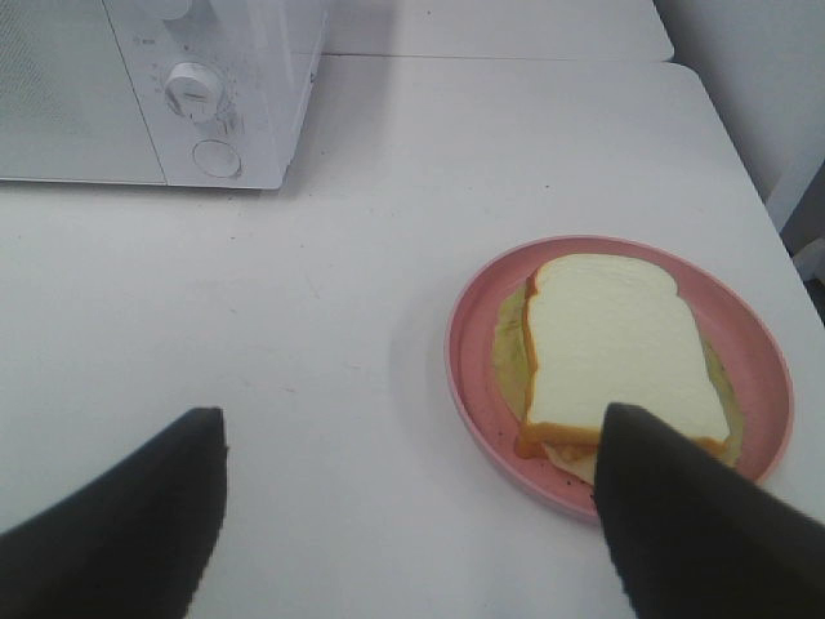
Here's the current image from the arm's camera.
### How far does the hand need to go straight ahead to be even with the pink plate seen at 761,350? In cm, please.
~26.0 cm

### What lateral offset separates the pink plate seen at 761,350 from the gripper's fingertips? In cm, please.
22.3 cm right

